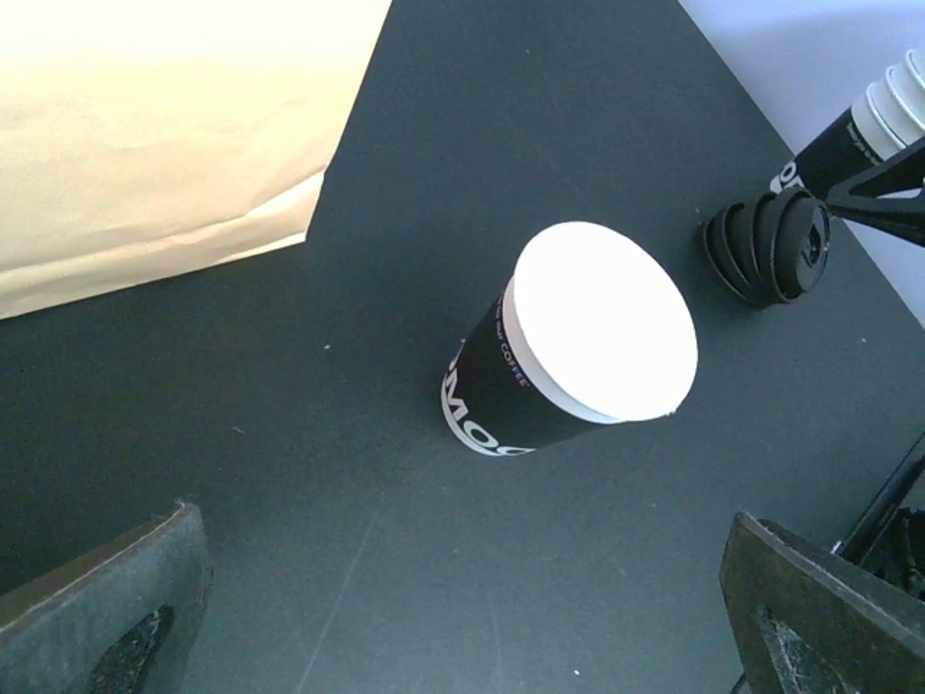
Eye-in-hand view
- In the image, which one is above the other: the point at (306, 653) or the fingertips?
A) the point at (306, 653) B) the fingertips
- B
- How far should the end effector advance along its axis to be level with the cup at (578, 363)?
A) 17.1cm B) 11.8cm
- B
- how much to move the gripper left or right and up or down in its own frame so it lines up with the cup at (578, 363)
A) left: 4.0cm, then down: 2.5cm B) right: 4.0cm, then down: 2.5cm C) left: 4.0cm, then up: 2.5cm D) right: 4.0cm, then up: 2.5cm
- B
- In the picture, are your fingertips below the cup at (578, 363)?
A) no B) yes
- B
